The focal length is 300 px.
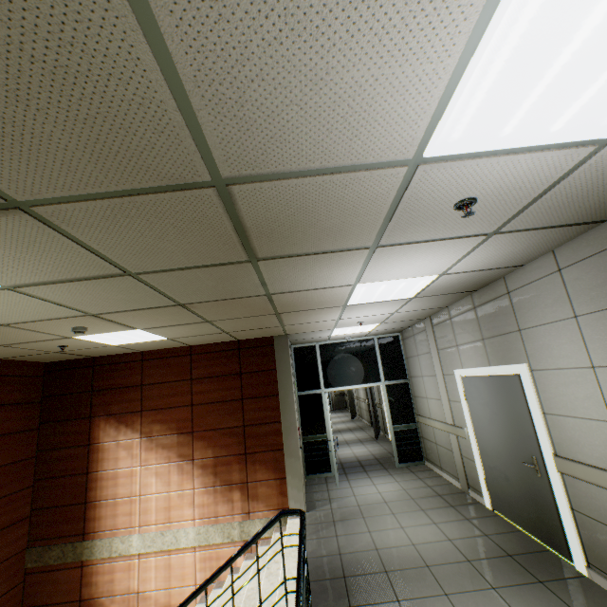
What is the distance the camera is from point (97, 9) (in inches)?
31.7

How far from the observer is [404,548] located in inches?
159

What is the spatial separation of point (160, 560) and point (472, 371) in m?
6.31

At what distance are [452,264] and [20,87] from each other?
336 centimetres

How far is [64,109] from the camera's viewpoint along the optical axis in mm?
1060

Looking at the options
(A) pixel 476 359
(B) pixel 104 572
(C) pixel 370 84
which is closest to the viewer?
(C) pixel 370 84

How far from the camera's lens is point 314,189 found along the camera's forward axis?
166 centimetres

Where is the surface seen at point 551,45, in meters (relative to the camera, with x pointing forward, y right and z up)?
(1.04, 0.85, 0.88)

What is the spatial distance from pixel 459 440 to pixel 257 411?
385 cm

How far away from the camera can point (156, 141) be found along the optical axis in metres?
1.24

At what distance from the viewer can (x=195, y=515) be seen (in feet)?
18.2

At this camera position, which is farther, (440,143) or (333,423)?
(333,423)

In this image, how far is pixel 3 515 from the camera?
510 centimetres

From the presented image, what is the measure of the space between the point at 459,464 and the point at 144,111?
6854 mm

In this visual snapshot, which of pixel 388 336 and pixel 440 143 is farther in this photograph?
pixel 388 336

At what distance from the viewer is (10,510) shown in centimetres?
523

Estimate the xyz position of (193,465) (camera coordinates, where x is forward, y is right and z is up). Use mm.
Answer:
(5766, -2081, -3072)

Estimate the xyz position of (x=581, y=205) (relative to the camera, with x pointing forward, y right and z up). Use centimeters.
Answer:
(222, 203, 72)

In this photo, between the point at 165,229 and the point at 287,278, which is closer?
the point at 165,229

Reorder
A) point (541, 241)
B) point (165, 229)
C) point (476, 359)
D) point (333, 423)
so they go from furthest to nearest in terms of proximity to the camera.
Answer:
point (333, 423)
point (476, 359)
point (541, 241)
point (165, 229)

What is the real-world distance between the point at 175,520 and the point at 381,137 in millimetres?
6834

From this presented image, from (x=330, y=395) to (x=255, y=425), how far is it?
18.4 m

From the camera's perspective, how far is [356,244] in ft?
7.93
